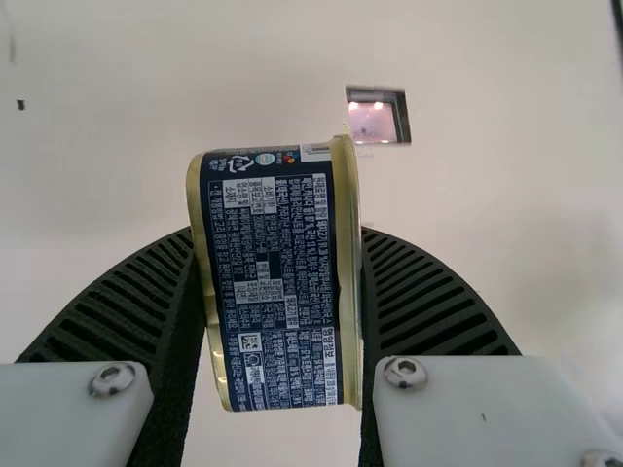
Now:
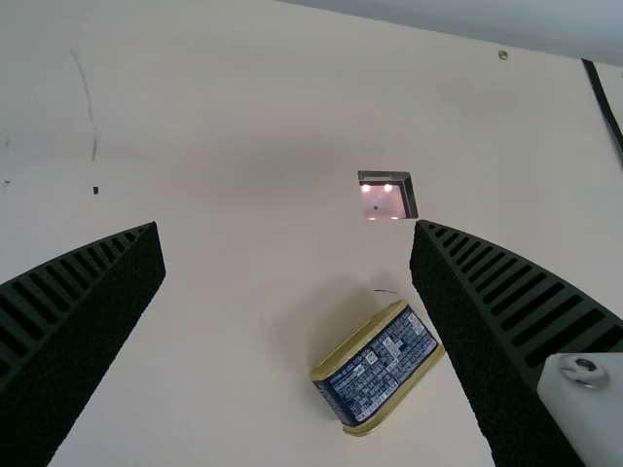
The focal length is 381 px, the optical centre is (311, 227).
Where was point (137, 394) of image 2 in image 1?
hidden
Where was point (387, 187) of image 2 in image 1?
[377, 105]
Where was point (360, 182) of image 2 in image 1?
[348, 99]
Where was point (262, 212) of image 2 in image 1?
[233, 134]
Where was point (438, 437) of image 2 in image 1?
hidden
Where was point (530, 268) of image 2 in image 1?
on the gripper
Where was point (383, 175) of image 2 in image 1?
[373, 93]
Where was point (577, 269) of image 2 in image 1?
[570, 200]
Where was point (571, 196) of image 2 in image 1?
[573, 120]
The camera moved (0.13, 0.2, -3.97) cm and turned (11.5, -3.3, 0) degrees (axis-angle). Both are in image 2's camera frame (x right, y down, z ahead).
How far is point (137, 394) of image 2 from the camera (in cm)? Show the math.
Match in image 1: hidden, so can't triangulate
Depth ~ 26.4 cm
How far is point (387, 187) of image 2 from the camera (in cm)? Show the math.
Match in image 1: (377, 105)
Lens distortion: small
Without the rotation = (377, 105) rotated by (-11.5, 3.3, 0) degrees = (397, 184)
Parallax in x = 397 - 387 = 10 px
Pixels from centre = 397 - 311 = 86 px
Depth = (focal length * move right - pixels from centre * move ahead) / parallax = (381 * 0.13 - 86 * (-3.97)) / 10 = (49.53 - (-341.42)) / 10 = 390.95 / 10 = 39.1 cm
